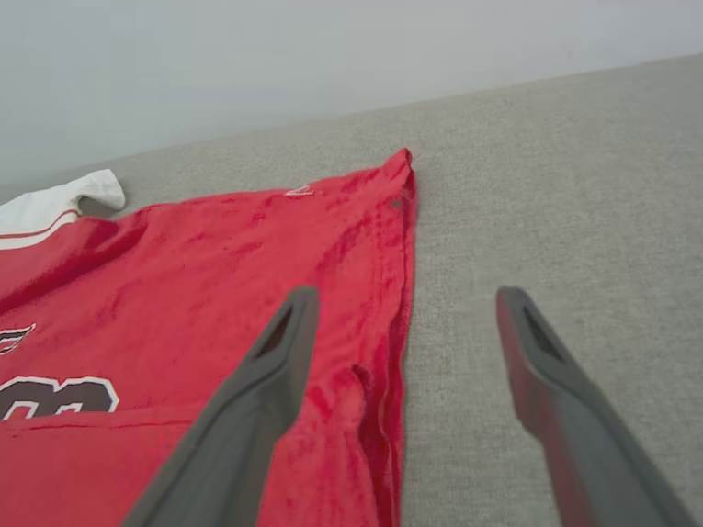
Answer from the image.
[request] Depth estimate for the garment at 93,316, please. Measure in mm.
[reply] 271mm
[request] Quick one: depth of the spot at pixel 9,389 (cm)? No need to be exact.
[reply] 25cm
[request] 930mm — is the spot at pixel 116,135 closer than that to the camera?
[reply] yes
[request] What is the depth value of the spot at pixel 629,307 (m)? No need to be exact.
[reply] 0.18m
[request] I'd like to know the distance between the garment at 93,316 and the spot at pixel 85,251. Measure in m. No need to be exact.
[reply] 0.06m
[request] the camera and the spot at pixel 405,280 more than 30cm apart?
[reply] no
